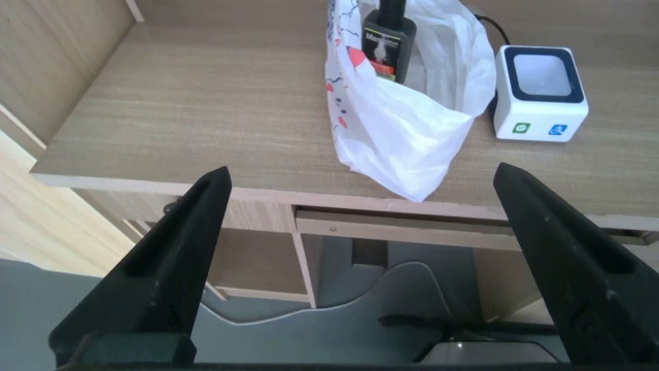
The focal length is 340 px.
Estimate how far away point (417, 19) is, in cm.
47.0
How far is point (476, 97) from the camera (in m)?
0.347
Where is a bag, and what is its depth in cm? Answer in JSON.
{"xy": [402, 124], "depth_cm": 29.7}
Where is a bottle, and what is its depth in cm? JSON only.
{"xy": [389, 29], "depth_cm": 38.1}
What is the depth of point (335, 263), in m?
1.019
